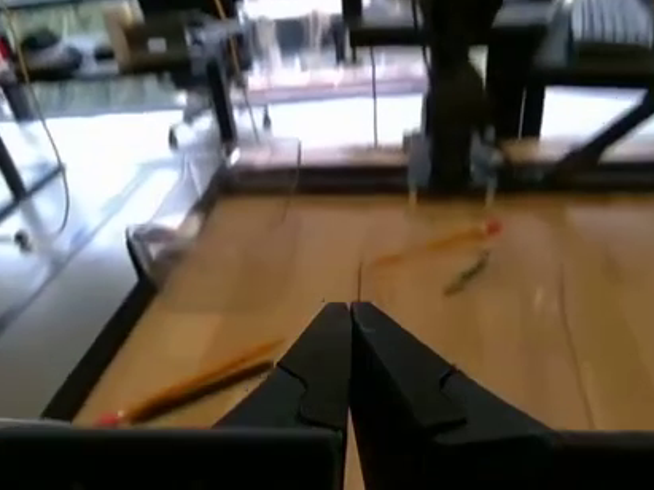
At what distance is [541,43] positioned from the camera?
3.433 feet

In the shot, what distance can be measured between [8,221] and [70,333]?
1299mm

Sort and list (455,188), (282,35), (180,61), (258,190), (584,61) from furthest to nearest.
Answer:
(282,35) → (180,61) → (584,61) → (258,190) → (455,188)

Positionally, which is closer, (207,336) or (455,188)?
(207,336)

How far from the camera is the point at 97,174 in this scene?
3.339m

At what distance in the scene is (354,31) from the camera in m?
1.141

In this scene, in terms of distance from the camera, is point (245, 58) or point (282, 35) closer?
point (245, 58)

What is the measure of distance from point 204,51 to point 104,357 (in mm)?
1868

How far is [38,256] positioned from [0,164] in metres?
0.887

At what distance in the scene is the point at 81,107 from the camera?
3.923 m

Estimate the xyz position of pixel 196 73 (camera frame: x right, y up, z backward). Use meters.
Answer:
(-0.532, 0.695, -2.060)

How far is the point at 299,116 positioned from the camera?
352.7cm

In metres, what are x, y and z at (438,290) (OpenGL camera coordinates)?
(0.126, -0.052, -0.594)

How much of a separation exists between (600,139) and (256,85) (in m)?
3.211

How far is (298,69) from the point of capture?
139.82 inches

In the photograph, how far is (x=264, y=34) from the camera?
3455 mm

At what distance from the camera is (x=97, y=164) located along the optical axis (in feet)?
11.449

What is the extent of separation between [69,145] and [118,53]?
2056 mm

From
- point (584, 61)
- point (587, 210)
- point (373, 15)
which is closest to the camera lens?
point (587, 210)

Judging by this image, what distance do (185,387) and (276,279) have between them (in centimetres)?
18.5

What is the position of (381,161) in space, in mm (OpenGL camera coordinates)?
(88, 138, -855)

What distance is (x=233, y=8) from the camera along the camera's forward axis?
2548mm

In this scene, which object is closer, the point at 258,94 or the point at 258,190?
the point at 258,190
